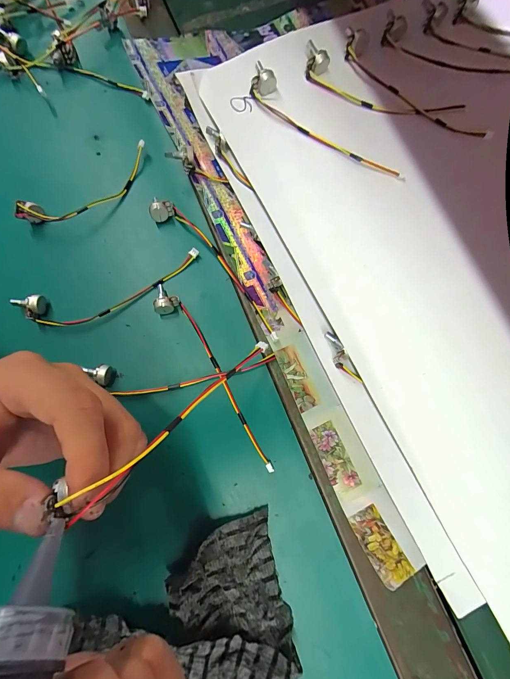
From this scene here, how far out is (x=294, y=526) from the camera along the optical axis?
0.240 metres

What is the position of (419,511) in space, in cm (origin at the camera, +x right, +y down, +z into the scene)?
(12.2, 12.8, 23.4)

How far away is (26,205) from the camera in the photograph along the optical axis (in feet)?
0.917

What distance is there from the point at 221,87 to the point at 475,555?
0.424m

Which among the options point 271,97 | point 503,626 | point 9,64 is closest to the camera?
point 503,626

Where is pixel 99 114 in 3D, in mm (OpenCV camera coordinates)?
(-162, -236, 332)

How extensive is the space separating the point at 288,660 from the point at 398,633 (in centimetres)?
8.1

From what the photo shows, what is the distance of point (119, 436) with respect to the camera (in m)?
0.150

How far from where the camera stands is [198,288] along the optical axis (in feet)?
0.949

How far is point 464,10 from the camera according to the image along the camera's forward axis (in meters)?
0.300

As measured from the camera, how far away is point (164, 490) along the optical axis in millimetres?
249

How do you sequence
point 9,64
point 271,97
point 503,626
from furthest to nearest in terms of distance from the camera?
1. point 9,64
2. point 271,97
3. point 503,626

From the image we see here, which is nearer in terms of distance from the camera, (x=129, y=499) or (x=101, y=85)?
(x=129, y=499)

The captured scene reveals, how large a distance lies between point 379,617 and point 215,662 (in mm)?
116

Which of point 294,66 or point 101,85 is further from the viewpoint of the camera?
point 101,85

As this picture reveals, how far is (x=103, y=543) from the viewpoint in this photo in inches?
9.38

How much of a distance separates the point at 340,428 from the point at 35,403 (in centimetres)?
20.5

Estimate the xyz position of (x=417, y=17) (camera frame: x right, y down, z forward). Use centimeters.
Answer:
(15.5, -30.7, 30.4)

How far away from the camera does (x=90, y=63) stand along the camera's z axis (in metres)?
0.360

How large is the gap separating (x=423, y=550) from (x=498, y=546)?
50 mm

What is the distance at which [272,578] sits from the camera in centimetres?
22.6

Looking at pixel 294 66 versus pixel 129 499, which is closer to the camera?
pixel 129 499

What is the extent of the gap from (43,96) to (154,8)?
0.167m
